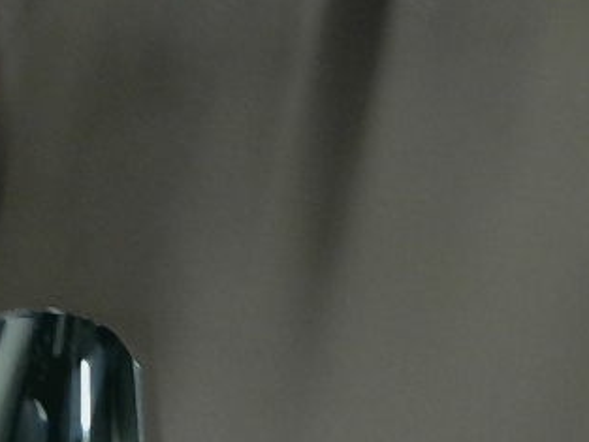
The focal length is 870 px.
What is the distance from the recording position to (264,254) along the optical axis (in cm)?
34.3

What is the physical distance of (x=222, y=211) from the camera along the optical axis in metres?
0.341

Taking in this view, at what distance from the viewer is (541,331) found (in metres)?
0.352

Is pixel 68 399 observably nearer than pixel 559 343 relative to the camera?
Yes

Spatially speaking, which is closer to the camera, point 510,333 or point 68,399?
point 68,399

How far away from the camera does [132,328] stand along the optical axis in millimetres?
337

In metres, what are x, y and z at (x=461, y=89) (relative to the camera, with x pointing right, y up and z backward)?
(0.065, 0.052, -0.352)

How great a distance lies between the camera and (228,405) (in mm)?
340

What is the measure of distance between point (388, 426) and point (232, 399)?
6.1 cm

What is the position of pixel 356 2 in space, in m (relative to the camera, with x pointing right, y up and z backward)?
(0.024, 0.086, -0.349)

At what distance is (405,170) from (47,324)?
151 millimetres

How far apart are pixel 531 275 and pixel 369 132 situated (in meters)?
0.084

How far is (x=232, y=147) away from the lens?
1.124 ft

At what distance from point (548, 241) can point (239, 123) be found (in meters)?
0.129

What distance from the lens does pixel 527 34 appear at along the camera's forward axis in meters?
0.355

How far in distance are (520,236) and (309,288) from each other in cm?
8.4

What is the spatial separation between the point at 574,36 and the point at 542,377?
5.26 inches

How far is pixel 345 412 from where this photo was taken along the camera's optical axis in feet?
1.128

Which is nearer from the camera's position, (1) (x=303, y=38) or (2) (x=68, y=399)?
(2) (x=68, y=399)

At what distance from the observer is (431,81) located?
1.151 feet

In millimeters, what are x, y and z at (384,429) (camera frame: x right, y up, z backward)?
(35, -81, -345)
